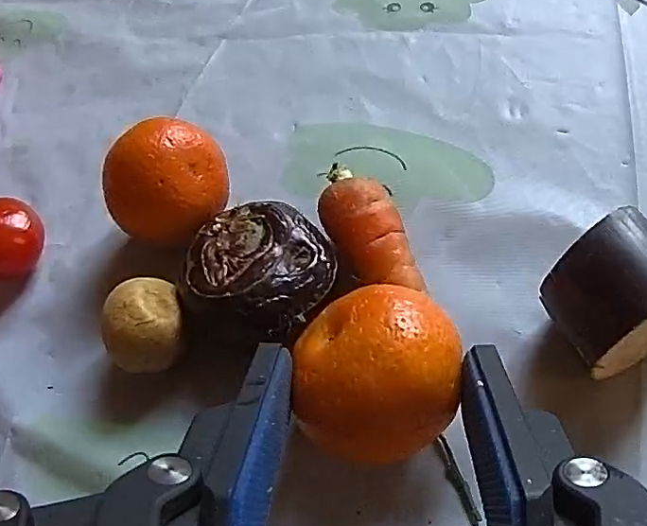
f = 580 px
Distance from pixel <576, 134> to pixel <400, 417>?
a) 17 cm b) 12 cm
b
Tell me the distance from the camera to pixel <470, 177>.
a) 26 cm b) 40 cm c) 17 cm
c
What distance separates pixel <348, 415> from pixel <470, 177>?
a) 9 cm b) 4 cm c) 13 cm d) 6 cm
a
Tell me the distance from the viewpoint to pixel <255, 107>.
a) 12 cm b) 64 cm c) 37 cm d) 21 cm
d
How long would a straight line from pixel <255, 107> to pixel <349, 331> be?
a) 7 cm b) 4 cm c) 12 cm
c
Is pixel <400, 417> set back farther from the camera than pixel <576, 134>?
a) Yes b) No
b
